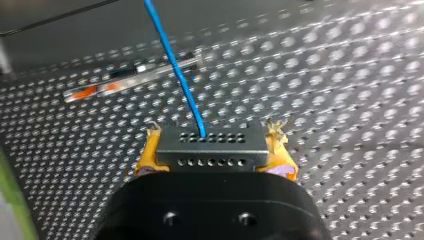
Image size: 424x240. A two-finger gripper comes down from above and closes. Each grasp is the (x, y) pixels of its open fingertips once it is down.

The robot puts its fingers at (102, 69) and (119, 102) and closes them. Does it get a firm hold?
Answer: Yes

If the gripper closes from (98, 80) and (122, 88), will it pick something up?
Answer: No

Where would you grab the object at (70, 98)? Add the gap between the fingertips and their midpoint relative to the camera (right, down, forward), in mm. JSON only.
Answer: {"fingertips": [[101, 71], [111, 101]], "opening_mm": 38, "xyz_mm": [-129, -46, 371]}

